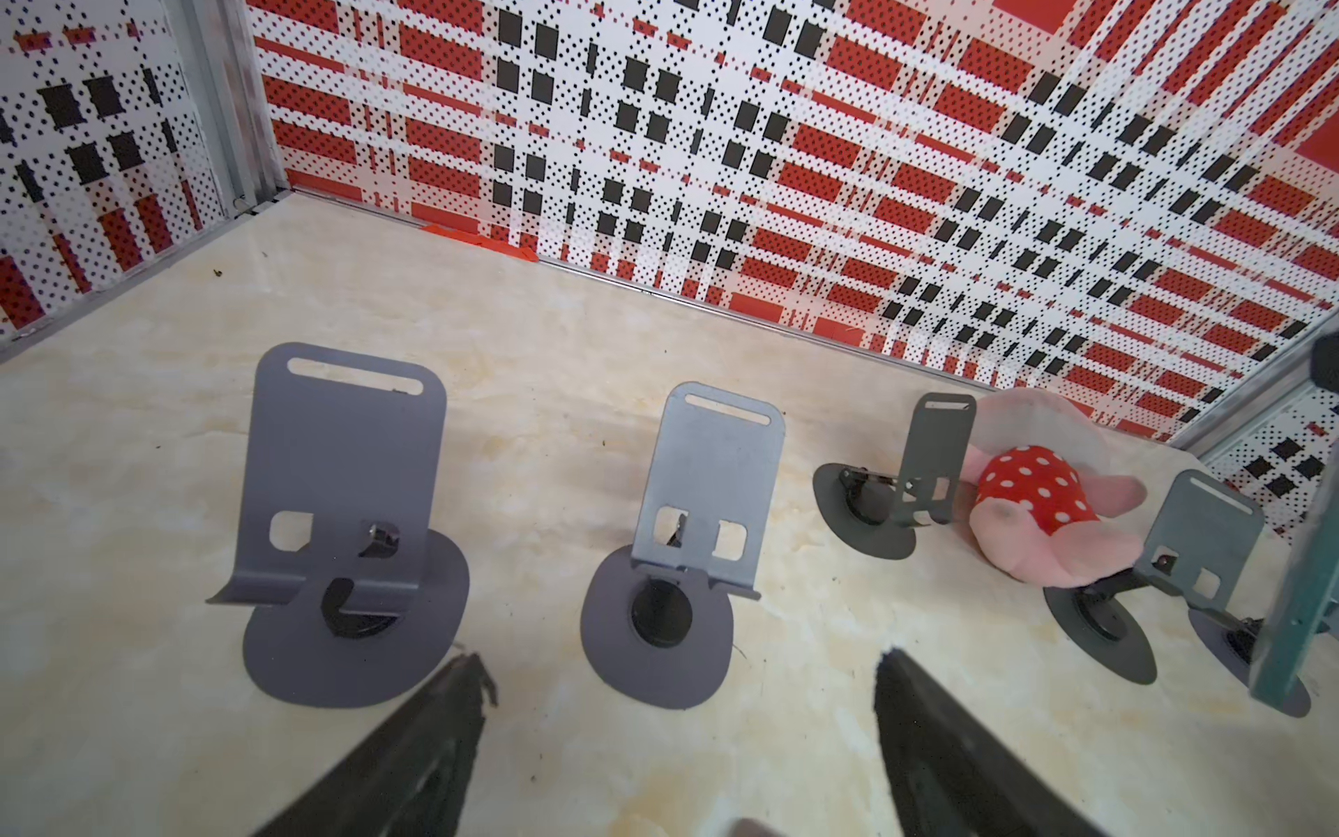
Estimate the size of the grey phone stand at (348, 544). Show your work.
Physical size ~ 13.6 cm
Opposite edges: (315, 706), (387, 360)
Size in pixels = sqrt((387 - 315)**2 + (706 - 360)**2) = 353 px
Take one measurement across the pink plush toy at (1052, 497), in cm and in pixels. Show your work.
Physical size ~ 15.4 cm
Opposite edges: (1045, 586), (1060, 397)
Size in pixels = sqrt((1060 - 1045)**2 + (586 - 397)**2) = 190 px
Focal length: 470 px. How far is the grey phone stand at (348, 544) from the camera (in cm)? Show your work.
Distance from the camera = focal length * physical size / size in pixels = 470 * 13.6 / 353 = 18.1 cm
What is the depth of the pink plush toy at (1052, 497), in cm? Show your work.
Distance from the camera = focal length * physical size / size in pixels = 470 * 15.4 / 190 = 38.1 cm
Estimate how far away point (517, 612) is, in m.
0.24
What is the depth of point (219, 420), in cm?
25.9
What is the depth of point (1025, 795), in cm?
6.1
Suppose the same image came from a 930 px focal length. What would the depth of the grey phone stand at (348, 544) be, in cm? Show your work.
Distance from the camera = focal length * physical size / size in pixels = 930 * 13.6 / 353 = 35.8 cm
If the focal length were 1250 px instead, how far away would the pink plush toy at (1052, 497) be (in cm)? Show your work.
Distance from the camera = focal length * physical size / size in pixels = 1250 * 15.4 / 190 = 101.3 cm
